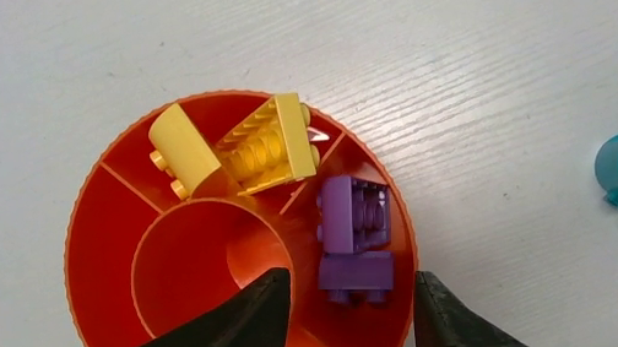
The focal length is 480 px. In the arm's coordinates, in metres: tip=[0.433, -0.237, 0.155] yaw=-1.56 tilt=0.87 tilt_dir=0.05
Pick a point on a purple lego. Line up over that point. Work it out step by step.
Purple lego: pixel (356, 205)
Where the gripper would land: (361, 263)
Offset right in the picture ≈ -0.003 m
Offset up in the picture ≈ 0.025 m
Picture right, in the arm's axes = (cos(yaw), sin(yaw)) = (cos(-1.56), sin(-1.56)) = (0.011, -1.000)
Picture up, in the arm's axes = (-sin(yaw), cos(yaw)) = (1.000, 0.011)
Move = offset right · picture right + offset up · picture up = -0.003 · (0.011, -1.000) + 0.025 · (1.000, 0.011) = (0.025, 0.003) m
Target = tip + move = (0.433, -0.237) + (0.025, 0.003) = (0.458, -0.234) m
Length of the move = √(0.025² + 0.003²) = 0.025 m
Lined up to begin with (within 0.02 m)? 0.025 ≥ 0.02, so no
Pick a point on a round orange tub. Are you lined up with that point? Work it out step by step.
Round orange tub: pixel (153, 260)
Where the gripper would land: (361, 263)
Offset right in the picture ≈ -0.078 m
Offset up in the picture ≈ 0.003 m
Picture right, in the arm's axes = (cos(yaw), sin(yaw)) = (cos(-1.56), sin(-1.56)) = (0.011, -1.000)
Picture up, in the arm's axes = (-sin(yaw), cos(yaw)) = (1.000, 0.011)
Move = offset right · picture right + offset up · picture up = -0.078 · (0.011, -1.000) + 0.003 · (1.000, 0.011) = (0.002, 0.078) m
Target = tip + move = (0.433, -0.237) + (0.002, 0.078) = (0.435, -0.159) m
Length of the move = √(0.002² + 0.078²) = 0.078 m
Lined up (within 0.02 m)? 0.078 ≥ 0.02, so no
